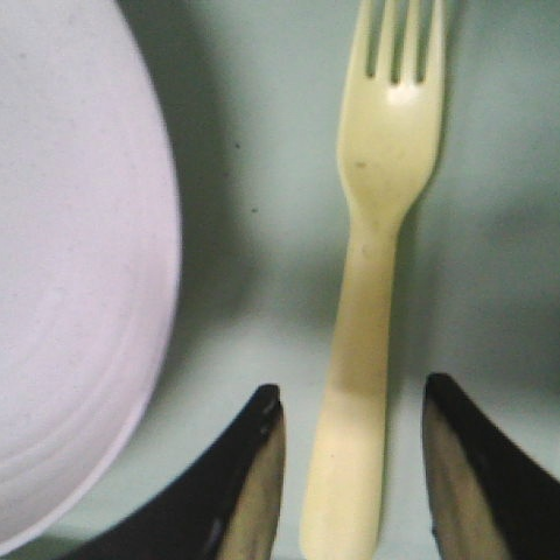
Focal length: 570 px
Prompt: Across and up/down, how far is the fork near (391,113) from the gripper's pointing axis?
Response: 0.7cm to the right and 5.6cm up.

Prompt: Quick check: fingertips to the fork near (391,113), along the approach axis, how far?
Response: 4.9cm.

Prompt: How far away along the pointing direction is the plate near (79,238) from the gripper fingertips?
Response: 5.0cm.

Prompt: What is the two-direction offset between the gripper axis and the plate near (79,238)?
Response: 7.6cm to the left and 2.3cm up.

